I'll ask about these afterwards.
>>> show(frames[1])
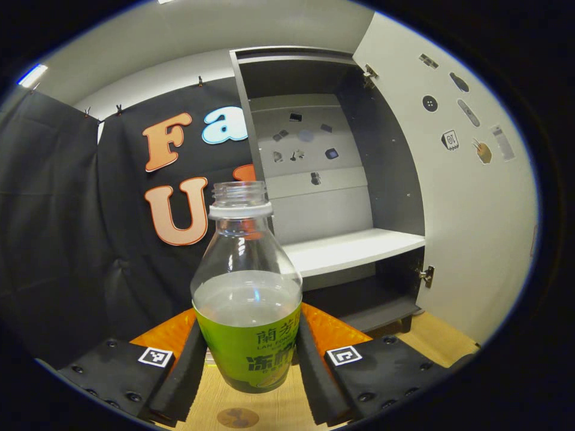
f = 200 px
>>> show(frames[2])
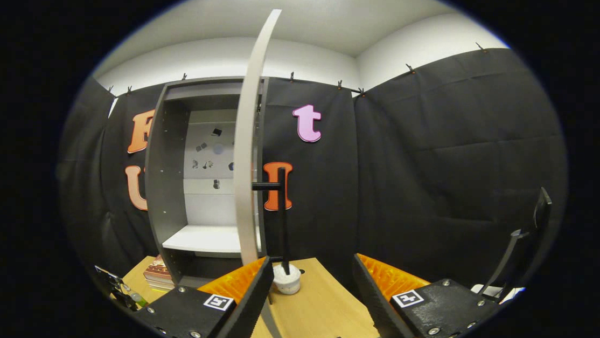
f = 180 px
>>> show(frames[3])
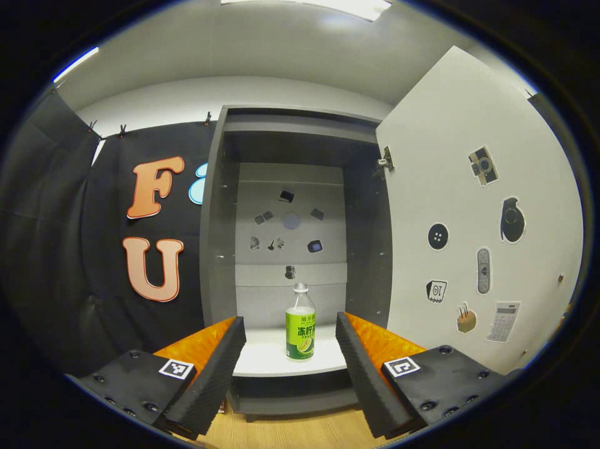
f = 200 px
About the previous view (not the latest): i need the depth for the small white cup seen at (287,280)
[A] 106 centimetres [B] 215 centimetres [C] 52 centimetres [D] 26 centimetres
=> C
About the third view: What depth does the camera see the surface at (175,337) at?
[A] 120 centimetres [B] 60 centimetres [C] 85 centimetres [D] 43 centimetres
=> B
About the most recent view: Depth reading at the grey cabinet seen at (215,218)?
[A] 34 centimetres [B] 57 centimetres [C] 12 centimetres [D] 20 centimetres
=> A
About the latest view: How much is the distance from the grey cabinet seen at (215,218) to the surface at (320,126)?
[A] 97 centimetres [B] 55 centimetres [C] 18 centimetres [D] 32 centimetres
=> D
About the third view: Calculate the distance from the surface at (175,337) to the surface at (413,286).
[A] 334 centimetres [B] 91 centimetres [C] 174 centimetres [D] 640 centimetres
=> B
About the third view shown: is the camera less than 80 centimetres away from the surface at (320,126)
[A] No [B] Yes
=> B
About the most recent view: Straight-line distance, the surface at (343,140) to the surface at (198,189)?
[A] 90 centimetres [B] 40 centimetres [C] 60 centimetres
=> C
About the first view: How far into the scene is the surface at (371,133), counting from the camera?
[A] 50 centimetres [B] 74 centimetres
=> A
